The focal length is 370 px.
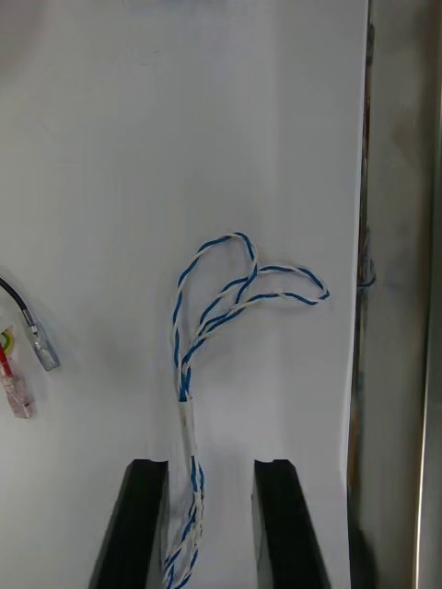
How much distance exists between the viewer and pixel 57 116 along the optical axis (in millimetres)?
114

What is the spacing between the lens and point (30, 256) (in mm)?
120

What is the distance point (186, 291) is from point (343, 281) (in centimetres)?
5.6

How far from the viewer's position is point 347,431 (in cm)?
13.9

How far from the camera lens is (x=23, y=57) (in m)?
0.110

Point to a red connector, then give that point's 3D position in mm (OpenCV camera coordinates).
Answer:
[14, 391], at (-70, 34, 127)

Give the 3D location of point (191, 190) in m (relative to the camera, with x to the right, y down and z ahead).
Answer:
(-0.007, -0.034, 0.121)

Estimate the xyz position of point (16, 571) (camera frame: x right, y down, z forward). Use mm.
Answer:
(-76, 106, 138)

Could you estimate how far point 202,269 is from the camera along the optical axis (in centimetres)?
12.5

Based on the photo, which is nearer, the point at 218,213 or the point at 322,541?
the point at 218,213

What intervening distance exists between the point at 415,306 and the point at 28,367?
0.128 metres

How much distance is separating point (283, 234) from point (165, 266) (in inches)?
1.65

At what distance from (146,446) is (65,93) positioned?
0.124 m

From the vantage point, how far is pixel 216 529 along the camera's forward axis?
0.141 metres

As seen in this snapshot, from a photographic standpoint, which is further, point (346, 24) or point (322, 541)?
point (322, 541)

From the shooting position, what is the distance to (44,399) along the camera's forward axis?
12.8 cm

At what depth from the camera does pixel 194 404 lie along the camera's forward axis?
0.133 meters
